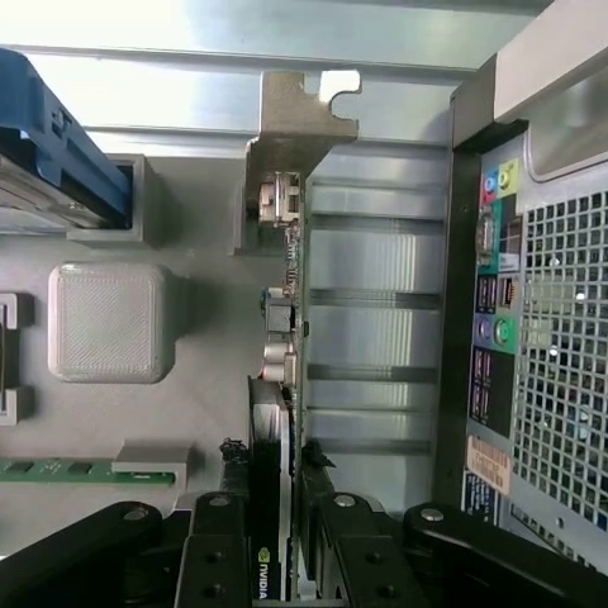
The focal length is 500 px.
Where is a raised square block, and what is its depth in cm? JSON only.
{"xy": [112, 324], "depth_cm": 11.6}
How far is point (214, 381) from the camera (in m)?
0.26
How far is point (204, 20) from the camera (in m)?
0.26
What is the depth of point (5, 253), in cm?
25.1
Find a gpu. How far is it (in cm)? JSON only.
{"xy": [283, 324], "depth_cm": 15.4}
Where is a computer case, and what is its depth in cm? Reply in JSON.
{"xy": [580, 328], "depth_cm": 17.4}
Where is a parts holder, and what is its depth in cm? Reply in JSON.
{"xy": [205, 367], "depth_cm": 25.8}
